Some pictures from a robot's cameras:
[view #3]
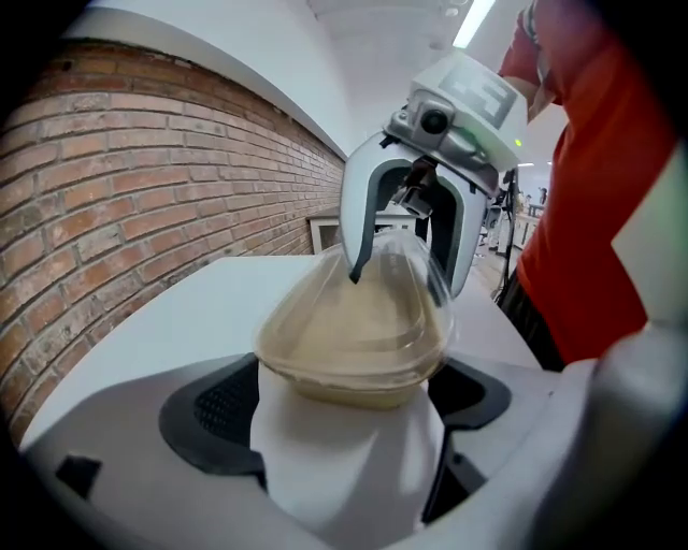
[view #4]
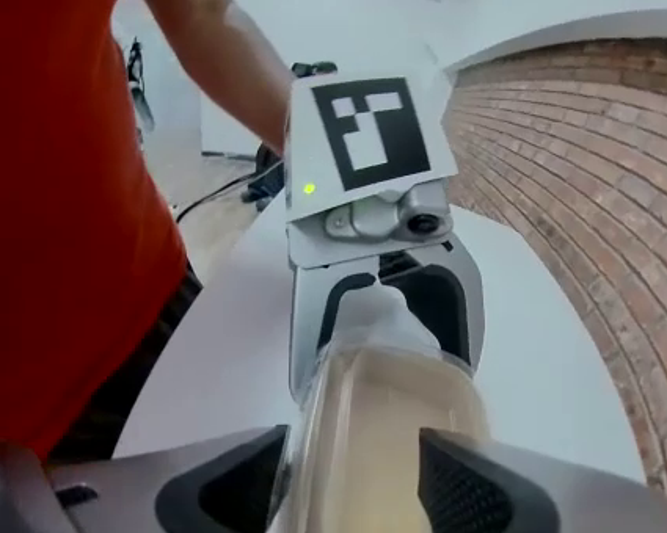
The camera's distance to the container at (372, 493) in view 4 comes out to 10 cm.
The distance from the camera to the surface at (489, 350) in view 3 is 12 cm.
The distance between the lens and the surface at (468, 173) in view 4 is 137 cm.
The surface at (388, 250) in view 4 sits 14 cm from the camera.
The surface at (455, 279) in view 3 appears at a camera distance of 11 cm.
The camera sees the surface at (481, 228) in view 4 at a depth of 52 cm.
